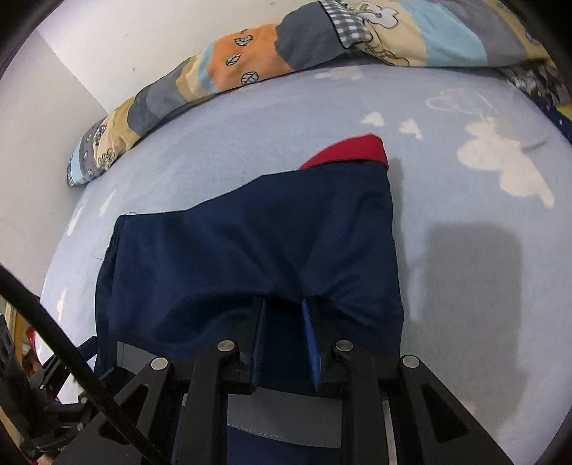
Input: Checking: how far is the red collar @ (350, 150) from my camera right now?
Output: approx. 13.3 cm
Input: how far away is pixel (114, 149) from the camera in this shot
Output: approx. 52.4 cm
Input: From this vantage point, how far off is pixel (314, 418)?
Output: approx. 9.6 cm
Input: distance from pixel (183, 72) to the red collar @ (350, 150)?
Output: approx. 50.5 cm
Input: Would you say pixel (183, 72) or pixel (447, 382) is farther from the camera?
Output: pixel (183, 72)
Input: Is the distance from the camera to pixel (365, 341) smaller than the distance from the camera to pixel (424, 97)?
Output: yes
